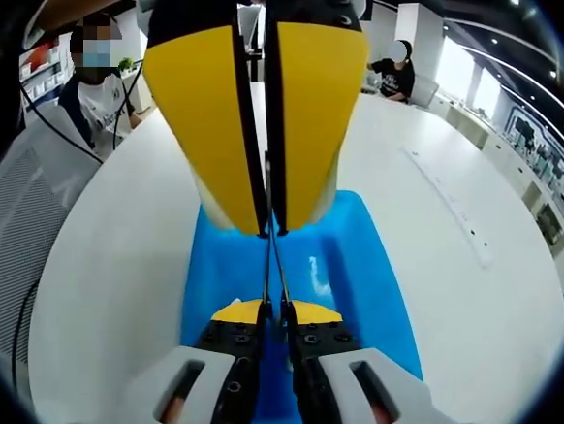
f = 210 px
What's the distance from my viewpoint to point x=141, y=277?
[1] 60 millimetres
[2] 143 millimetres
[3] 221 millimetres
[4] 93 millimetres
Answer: 2
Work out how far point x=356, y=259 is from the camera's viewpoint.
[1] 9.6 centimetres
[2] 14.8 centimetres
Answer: 2
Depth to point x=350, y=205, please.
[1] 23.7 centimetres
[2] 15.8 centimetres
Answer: 2
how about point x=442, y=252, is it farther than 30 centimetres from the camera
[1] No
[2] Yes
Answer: 1
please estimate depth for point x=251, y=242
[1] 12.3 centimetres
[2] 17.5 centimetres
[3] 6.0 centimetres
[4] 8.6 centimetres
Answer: 2
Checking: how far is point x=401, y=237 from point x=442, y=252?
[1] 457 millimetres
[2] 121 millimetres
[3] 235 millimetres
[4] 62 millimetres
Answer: 4
